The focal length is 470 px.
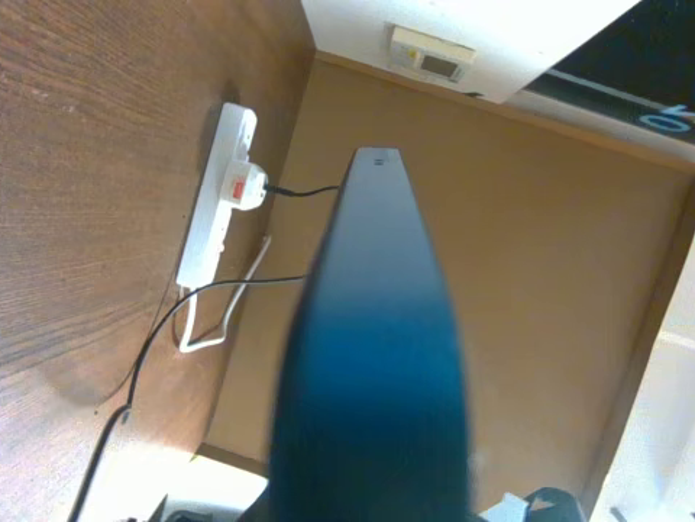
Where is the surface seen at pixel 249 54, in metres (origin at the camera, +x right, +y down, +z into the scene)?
(-0.110, -0.233, 0.537)

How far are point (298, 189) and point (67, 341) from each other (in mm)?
621

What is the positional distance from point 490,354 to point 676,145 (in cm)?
54.6

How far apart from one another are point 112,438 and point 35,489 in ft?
0.383

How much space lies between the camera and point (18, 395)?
0.305 meters

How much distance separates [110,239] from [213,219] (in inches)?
6.28

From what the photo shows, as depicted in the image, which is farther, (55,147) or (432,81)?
(432,81)

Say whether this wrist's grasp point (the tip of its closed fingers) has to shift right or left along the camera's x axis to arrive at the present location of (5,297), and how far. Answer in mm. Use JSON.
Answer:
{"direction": "left", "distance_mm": 194}

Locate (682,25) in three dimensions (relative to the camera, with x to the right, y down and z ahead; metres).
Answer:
(0.393, -0.276, 0.526)

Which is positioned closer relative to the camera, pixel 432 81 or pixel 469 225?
pixel 432 81

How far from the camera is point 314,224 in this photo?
934mm

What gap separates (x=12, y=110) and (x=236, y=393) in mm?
821

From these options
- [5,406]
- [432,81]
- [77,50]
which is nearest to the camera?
[77,50]

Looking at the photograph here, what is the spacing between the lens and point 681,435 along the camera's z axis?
2074 millimetres

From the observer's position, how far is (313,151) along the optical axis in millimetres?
908

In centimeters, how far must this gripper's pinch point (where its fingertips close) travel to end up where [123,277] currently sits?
36.1

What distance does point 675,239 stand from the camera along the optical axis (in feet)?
2.915

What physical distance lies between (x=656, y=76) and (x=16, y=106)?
78.0 cm

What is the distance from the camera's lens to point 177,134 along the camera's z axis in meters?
0.420

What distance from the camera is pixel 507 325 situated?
0.924m

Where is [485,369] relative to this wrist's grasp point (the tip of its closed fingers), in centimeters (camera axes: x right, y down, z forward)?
(27.6, 18.4, 84.0)

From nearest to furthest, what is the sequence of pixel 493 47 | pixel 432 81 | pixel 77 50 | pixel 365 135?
pixel 77 50
pixel 493 47
pixel 432 81
pixel 365 135

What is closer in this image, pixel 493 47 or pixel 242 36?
pixel 242 36

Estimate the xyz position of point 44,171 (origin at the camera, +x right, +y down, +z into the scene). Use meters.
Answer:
(-0.170, -0.050, 0.271)

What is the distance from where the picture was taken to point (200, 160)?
0.489 metres

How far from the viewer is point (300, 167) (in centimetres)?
91.6

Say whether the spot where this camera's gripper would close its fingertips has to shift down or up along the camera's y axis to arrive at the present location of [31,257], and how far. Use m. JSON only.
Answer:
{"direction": "up", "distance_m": 0.036}
